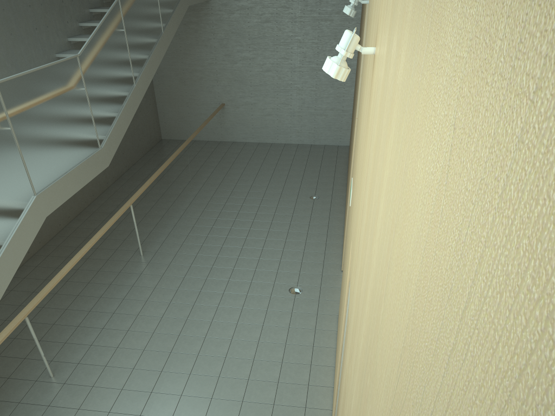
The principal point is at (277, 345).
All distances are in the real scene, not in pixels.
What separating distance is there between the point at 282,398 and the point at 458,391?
4439 mm

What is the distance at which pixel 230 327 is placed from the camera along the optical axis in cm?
565

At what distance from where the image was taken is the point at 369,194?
1507mm

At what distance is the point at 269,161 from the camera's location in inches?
406

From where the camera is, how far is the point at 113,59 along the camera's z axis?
5.93m

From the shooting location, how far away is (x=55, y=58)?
7200mm

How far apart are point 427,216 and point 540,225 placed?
28 centimetres

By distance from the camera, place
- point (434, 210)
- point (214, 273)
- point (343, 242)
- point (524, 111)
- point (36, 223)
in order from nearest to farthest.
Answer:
point (524, 111) < point (434, 210) < point (36, 223) < point (214, 273) < point (343, 242)

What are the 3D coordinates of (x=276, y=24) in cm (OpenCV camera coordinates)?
(-3, -682, 975)

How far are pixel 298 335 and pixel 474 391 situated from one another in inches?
207

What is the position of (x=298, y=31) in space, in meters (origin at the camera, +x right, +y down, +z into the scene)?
(0.45, -6.68, 9.78)

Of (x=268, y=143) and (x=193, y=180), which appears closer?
(x=193, y=180)

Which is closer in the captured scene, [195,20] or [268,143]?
[195,20]

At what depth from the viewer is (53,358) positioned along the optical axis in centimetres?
522

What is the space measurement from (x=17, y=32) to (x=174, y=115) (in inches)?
203

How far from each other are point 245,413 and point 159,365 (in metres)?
1.23

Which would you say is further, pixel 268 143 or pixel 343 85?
pixel 268 143

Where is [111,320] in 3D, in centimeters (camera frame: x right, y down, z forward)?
(-207, -31, 577)

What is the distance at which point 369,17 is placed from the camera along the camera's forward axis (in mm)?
3143

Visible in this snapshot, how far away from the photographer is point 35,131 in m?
4.57

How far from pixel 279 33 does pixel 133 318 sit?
7.75 metres

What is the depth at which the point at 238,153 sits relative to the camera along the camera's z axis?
1075cm

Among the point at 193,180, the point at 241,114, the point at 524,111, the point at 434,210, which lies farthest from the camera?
the point at 241,114
